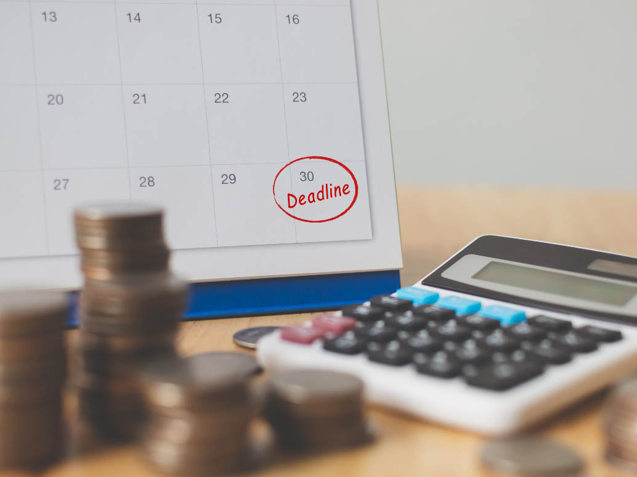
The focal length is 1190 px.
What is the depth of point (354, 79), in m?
0.41
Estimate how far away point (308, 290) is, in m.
0.40
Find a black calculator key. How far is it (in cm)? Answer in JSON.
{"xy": [501, 374], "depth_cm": 28.4}
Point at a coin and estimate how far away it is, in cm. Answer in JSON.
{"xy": [199, 379], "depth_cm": 25.8}
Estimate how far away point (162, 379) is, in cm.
25.9
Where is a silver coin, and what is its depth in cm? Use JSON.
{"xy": [530, 457], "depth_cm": 26.6}
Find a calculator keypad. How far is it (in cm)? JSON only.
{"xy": [457, 339], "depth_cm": 31.3}
